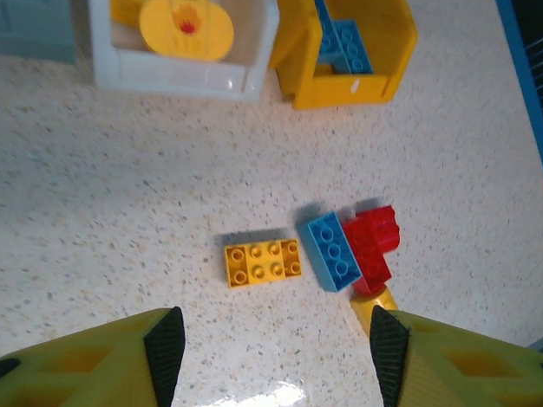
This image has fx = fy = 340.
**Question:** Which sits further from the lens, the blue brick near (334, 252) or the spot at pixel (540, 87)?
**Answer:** The spot at pixel (540, 87)

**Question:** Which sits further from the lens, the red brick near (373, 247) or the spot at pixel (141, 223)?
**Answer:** The red brick near (373, 247)

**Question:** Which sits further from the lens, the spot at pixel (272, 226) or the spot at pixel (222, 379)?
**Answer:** The spot at pixel (272, 226)

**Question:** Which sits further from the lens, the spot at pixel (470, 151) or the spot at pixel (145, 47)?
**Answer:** The spot at pixel (470, 151)

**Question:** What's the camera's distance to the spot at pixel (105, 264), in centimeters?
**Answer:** 23.3 centimeters

